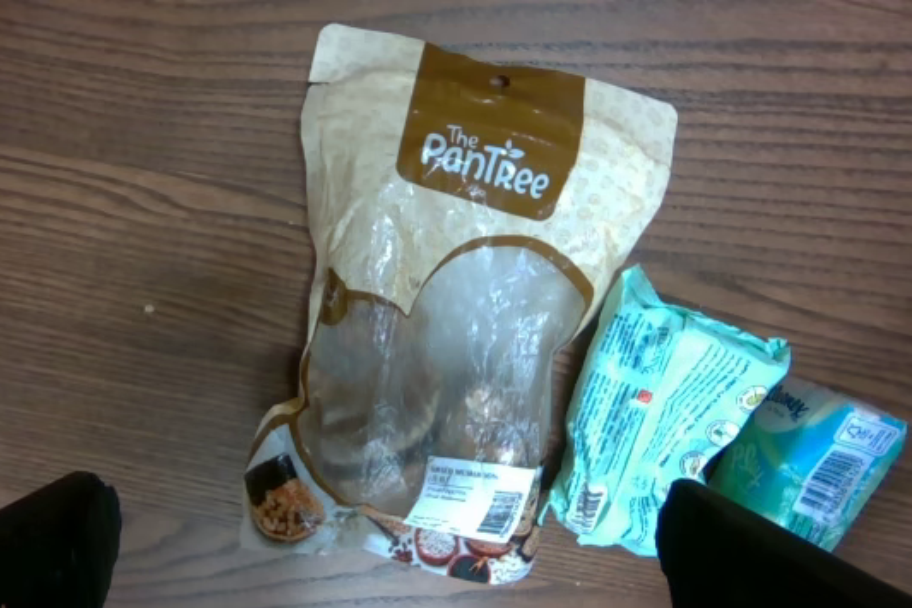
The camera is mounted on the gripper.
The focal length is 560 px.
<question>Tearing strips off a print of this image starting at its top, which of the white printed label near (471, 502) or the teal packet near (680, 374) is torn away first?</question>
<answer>the teal packet</answer>
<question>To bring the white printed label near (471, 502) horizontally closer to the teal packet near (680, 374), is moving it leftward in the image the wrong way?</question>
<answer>yes</answer>
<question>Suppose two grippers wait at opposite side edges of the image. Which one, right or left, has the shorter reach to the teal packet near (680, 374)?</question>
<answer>right</answer>
